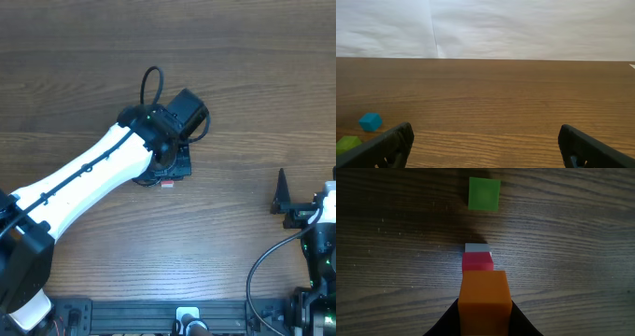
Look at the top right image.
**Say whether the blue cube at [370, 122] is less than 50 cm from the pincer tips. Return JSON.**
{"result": true}

